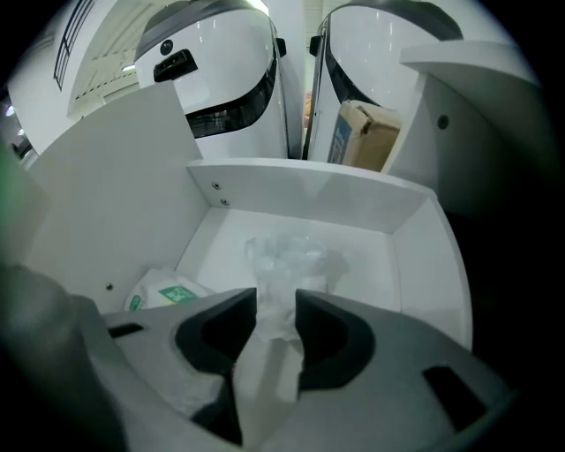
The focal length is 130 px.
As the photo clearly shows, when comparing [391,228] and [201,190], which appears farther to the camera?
[201,190]

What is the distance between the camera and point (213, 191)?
0.172 metres

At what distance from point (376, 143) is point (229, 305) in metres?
0.198

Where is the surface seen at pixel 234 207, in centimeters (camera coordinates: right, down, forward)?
(-6.3, -2.7, 18.8)

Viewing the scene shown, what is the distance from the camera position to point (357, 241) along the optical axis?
14.6 centimetres

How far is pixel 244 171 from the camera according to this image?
13.3 cm

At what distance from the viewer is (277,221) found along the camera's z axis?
0.173 m

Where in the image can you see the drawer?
[415,266]

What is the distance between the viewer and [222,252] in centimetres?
16.3

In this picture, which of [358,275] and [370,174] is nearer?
[370,174]

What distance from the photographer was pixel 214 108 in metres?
0.310

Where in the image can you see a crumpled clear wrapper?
(287, 257)

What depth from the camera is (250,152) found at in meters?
0.450

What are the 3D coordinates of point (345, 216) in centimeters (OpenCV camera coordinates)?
(7.9, -1.0, 14.5)

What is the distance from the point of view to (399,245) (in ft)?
0.420

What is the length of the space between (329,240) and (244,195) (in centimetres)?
11.8

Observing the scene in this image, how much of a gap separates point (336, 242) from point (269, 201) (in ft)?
0.310

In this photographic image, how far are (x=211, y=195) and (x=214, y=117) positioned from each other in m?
0.356
